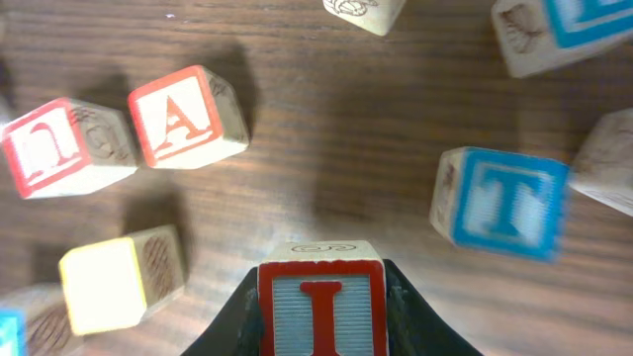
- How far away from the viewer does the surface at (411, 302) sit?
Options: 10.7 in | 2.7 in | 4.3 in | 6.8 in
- 2.7 in
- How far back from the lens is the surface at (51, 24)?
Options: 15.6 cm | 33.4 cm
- 15.6 cm
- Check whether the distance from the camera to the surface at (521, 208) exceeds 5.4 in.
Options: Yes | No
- No
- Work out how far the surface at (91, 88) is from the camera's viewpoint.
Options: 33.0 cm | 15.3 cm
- 15.3 cm
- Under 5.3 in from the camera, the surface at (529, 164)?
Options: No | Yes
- Yes
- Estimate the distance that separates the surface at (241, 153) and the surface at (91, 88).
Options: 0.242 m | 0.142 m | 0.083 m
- 0.083 m
